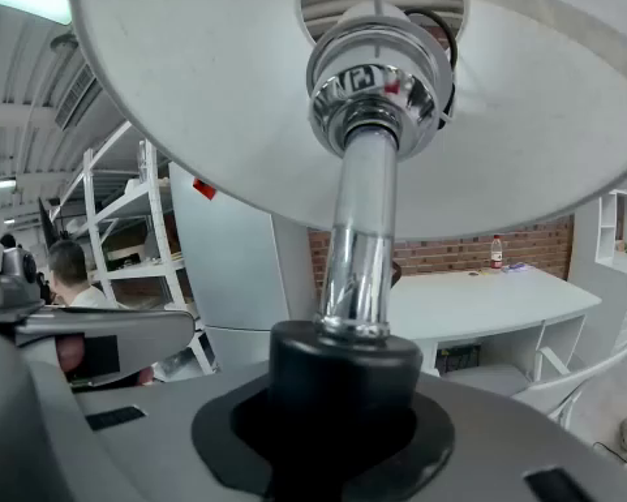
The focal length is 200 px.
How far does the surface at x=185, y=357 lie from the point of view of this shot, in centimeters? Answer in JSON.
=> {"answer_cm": 137.0}
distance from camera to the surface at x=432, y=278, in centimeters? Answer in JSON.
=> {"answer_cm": 98.8}
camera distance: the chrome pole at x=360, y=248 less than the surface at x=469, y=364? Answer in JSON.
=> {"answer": true}
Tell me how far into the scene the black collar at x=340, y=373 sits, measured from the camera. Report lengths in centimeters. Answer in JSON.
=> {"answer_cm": 4.2}
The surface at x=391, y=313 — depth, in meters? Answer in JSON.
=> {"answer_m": 0.739}
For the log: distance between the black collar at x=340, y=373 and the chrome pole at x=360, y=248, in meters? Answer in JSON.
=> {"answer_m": 0.033}
